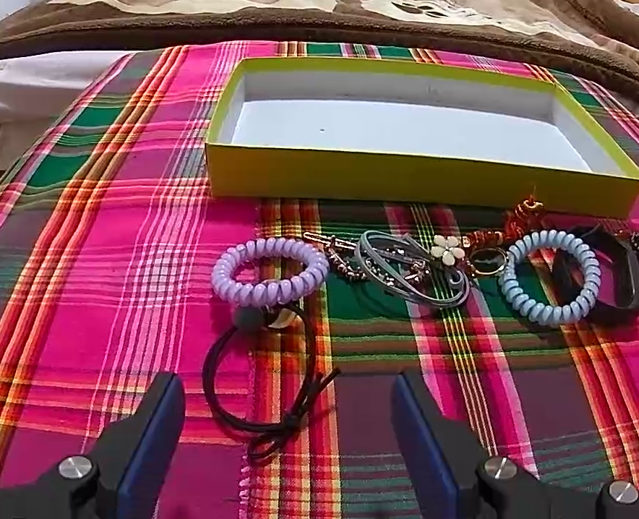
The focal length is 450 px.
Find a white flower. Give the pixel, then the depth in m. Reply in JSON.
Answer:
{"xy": [447, 251], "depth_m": 0.205}

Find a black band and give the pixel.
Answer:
[606,277]

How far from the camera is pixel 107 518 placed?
62 mm

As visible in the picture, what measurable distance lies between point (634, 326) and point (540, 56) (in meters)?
0.52

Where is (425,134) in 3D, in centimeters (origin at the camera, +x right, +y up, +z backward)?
(7.7, 9.0, -30.7)

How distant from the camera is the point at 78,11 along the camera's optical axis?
64.5 centimetres

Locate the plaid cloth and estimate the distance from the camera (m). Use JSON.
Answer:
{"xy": [74, 346], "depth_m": 0.170}

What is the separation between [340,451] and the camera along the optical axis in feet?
0.48

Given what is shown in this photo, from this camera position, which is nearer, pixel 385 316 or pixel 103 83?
pixel 385 316

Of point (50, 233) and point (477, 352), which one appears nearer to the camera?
point (477, 352)

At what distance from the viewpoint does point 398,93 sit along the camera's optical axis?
34.6cm

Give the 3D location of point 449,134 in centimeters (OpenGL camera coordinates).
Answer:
(9.8, 9.3, -31.2)

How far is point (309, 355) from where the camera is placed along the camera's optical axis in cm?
17.5

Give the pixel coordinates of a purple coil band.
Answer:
(268, 272)

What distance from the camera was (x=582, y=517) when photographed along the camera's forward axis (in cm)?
6.3

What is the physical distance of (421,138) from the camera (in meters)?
0.30

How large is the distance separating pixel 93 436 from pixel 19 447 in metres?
0.03

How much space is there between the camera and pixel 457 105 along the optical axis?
1.139ft

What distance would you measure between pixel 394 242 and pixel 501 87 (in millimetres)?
220

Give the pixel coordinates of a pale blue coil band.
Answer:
(548,275)

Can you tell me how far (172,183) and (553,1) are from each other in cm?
155.6

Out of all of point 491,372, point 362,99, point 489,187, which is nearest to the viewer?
point 491,372

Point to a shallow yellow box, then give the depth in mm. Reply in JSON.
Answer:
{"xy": [407, 187], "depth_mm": 241}
